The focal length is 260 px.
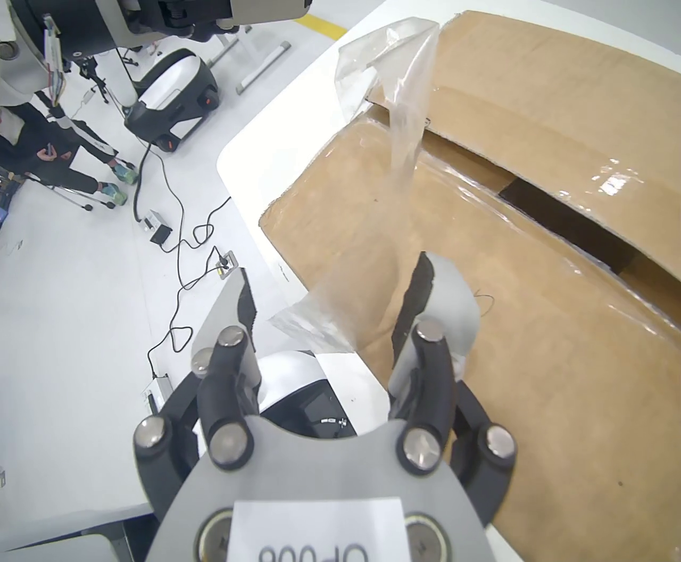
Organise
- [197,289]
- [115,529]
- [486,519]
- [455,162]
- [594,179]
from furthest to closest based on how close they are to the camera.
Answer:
[197,289] → [115,529] → [455,162] → [594,179] → [486,519]

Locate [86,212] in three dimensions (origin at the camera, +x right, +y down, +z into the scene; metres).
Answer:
(-2.101, -0.492, 2.079)

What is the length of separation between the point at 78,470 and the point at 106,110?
320.0 cm

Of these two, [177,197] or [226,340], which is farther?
[177,197]

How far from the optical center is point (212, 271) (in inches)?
52.03

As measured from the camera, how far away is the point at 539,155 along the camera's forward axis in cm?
12.9

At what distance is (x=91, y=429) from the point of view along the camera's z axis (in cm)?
133.1

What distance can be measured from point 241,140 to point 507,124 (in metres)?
0.52

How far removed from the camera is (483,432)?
0.07 meters

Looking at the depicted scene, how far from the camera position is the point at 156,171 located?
1.84 meters

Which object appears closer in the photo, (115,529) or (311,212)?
(311,212)

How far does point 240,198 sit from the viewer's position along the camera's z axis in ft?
1.55

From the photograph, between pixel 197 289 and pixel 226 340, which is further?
pixel 197 289

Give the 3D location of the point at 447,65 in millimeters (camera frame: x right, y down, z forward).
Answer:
(82, -144, 170)

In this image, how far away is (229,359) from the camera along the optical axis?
7.9cm

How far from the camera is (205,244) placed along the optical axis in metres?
1.41

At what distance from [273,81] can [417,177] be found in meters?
1.95

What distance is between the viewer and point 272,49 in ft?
5.79

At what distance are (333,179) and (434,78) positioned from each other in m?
0.10

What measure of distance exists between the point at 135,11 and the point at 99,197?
2346 millimetres

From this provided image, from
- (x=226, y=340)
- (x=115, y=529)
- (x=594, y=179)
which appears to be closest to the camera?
(x=226, y=340)

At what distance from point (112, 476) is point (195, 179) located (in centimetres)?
172.7

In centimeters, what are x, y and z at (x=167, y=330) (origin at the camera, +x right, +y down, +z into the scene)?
(-87.5, 32.4, 133.8)
